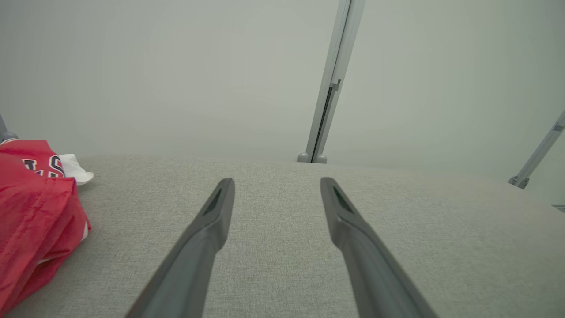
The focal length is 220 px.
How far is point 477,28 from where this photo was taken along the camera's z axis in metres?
0.640

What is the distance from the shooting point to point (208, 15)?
0.560 meters

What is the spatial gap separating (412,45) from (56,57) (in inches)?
40.41

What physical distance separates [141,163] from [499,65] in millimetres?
1100

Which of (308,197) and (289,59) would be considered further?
(289,59)

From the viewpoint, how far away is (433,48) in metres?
0.662

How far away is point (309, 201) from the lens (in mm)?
332

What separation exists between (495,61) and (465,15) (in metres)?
0.215

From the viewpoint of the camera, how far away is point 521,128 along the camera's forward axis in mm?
846

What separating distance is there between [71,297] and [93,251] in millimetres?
47

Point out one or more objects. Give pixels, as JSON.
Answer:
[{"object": "garment", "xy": [35, 212]}]

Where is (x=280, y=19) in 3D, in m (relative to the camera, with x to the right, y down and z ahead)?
(-0.008, -0.408, 0.585)

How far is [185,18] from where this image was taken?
0.557 metres

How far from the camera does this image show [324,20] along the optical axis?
1.968 ft

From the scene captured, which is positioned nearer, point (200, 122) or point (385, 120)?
point (200, 122)

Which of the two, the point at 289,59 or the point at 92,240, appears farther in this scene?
the point at 289,59

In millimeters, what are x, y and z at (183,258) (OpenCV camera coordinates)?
(-31, 28, 66)

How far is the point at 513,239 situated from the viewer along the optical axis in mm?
332
